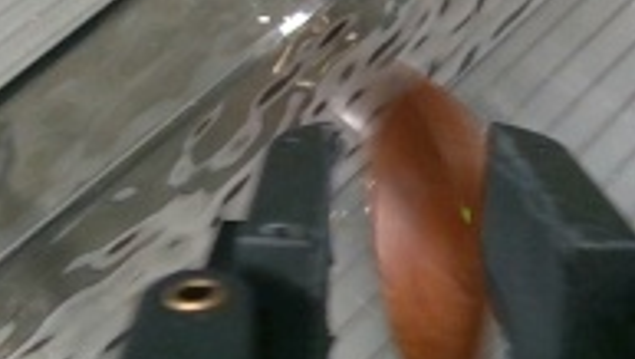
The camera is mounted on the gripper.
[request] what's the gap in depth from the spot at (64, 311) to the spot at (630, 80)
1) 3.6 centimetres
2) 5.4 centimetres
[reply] 2
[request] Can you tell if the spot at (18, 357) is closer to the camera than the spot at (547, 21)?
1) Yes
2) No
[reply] 1
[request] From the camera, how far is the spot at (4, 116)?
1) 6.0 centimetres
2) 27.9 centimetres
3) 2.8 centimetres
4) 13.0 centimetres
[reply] 4
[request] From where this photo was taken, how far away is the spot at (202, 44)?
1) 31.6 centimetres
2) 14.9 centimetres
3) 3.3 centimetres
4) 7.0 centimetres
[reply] 2
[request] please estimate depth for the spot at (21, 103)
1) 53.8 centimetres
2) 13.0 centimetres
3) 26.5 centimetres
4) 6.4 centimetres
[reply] 2
